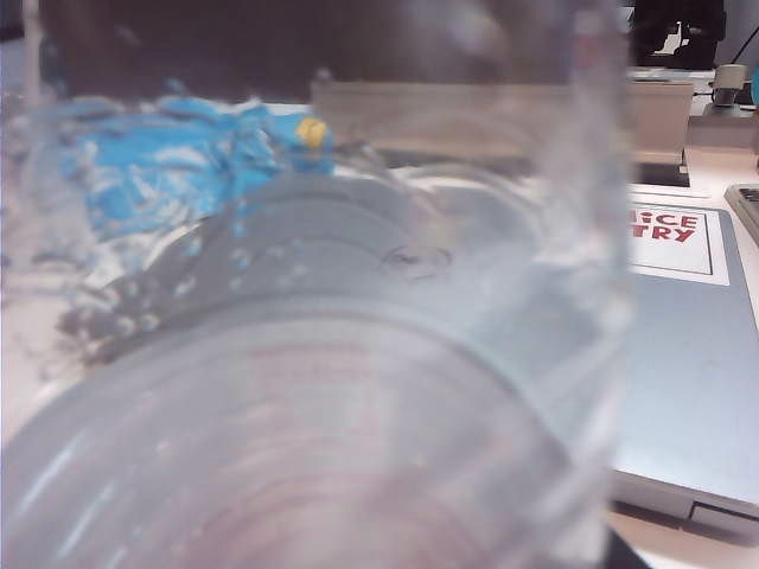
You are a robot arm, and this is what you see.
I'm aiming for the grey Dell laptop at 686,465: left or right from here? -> right
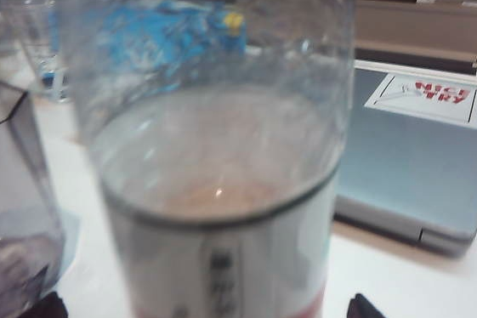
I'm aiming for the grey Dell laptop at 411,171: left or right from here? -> right
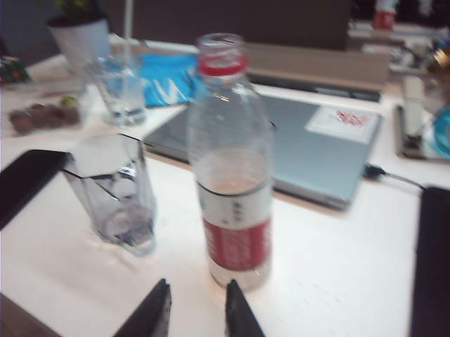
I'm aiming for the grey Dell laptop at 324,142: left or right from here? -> right
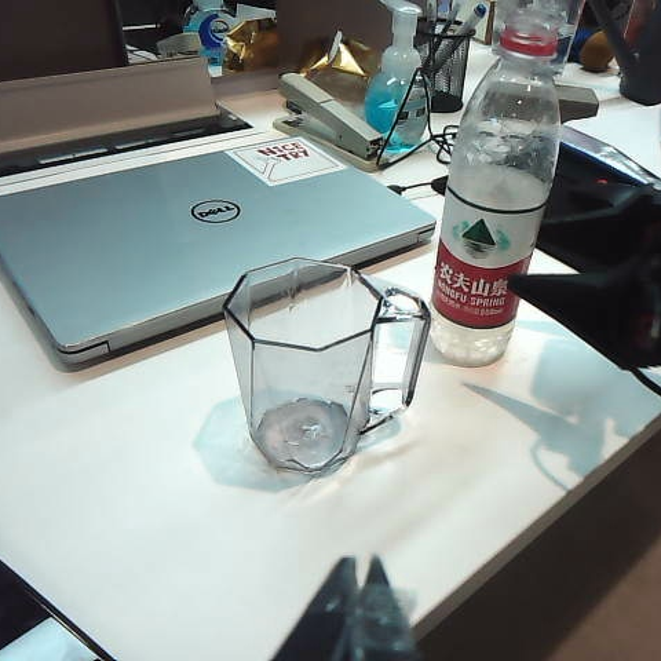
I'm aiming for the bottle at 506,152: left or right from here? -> right
